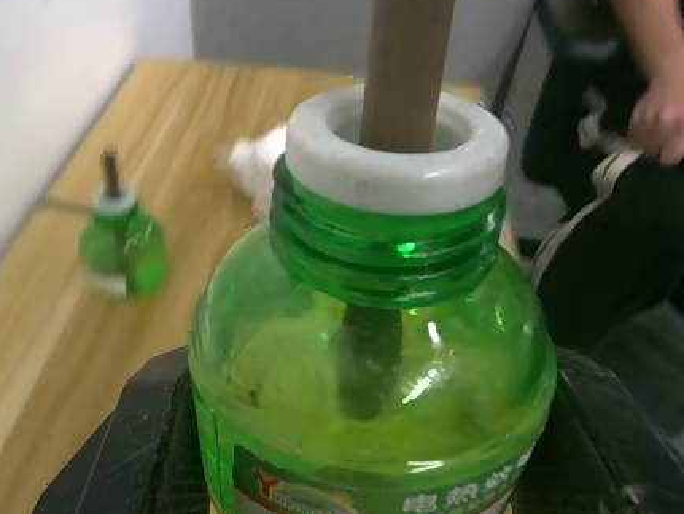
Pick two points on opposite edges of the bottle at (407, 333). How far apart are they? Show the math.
True size ≈ 4.1 cm
Endpoints: (190, 365), (542, 314)
Size in pixels = √((542 - 190)² + (365 - 314)²) = 356 px
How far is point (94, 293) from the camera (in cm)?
32.9
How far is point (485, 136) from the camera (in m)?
0.062
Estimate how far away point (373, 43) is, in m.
0.057
